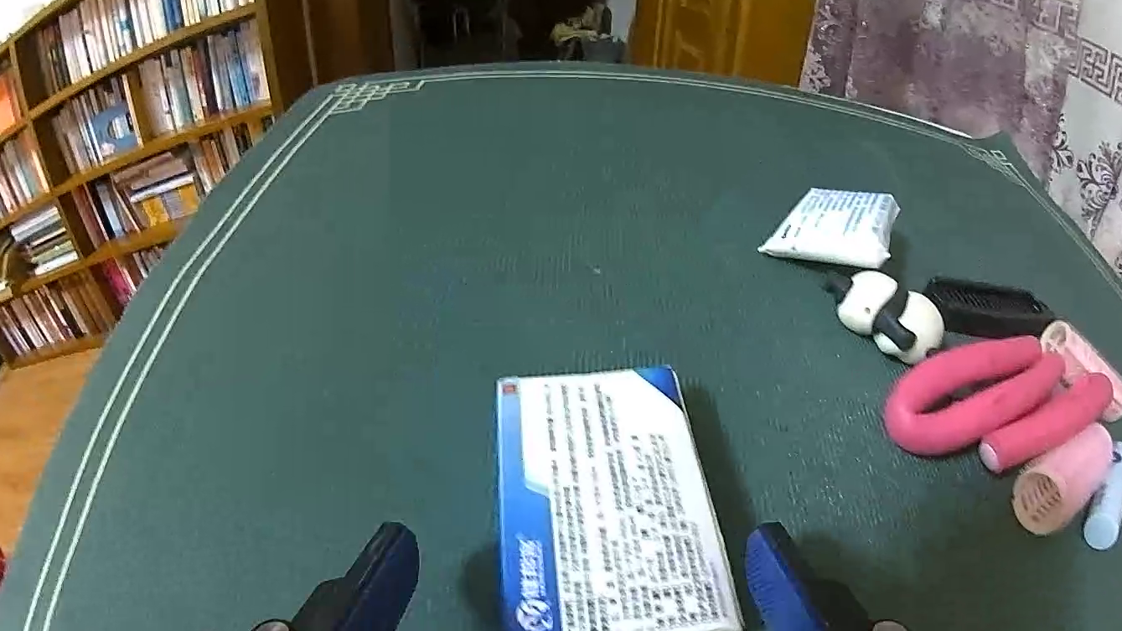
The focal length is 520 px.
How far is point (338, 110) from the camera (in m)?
0.344
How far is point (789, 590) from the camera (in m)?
0.086
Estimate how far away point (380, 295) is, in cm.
20.4
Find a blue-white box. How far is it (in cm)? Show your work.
Pixel: (612, 556)
Endpoints: (499, 526), (712, 509)
Size in pixels = sqrt((712 - 499)^2 + (526 - 509)^2) = 214 px
Real size ≈ 5.5 cm
Depth = focal length * real size / size in pixels = 520 * 5.5 / 214 = 13.4 cm
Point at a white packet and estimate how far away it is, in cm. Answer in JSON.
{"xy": [831, 226], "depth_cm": 21.7}
